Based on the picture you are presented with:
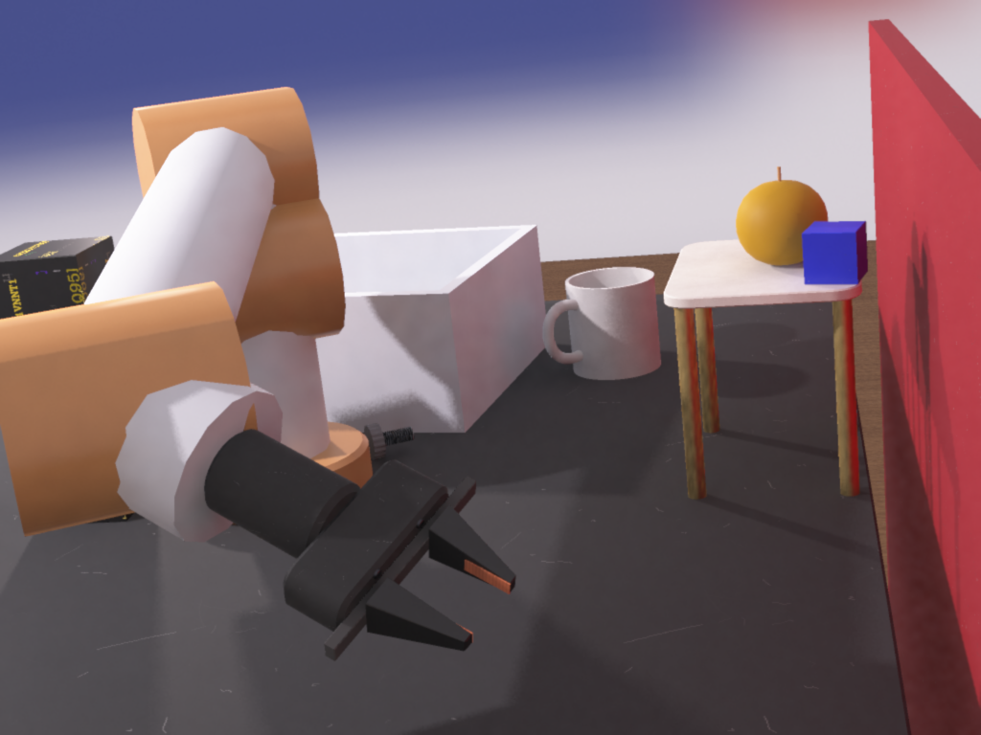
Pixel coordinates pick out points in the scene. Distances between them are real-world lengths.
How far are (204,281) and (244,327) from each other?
23.6 cm

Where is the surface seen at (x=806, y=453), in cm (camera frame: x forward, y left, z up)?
(111.0, -23.5, -6.4)

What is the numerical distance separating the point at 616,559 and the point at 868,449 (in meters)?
2.745

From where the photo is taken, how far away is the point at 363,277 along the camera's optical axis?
1502mm

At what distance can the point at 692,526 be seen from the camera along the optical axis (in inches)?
39.42

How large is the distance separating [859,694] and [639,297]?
0.602 metres

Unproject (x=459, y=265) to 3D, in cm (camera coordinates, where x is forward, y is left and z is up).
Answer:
(146.7, 3.1, 10.0)

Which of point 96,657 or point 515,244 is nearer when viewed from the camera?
point 96,657

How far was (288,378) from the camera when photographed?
3.579 ft

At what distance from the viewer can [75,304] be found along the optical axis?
1078 millimetres

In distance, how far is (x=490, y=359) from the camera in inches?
51.44

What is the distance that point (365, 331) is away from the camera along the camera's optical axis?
4.070ft

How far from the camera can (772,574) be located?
917mm

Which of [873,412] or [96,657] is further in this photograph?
[873,412]

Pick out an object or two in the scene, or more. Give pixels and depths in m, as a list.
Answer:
- block [834, 253]: 0.978 m

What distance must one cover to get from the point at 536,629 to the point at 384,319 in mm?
417

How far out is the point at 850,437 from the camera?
1010 mm

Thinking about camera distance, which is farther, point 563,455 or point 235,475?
point 563,455
